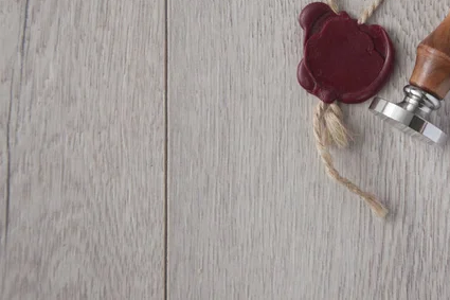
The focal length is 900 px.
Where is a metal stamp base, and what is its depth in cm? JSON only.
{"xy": [411, 115], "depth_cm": 29.4}
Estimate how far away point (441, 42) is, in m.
0.293
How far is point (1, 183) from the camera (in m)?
0.337
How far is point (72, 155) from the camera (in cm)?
33.6
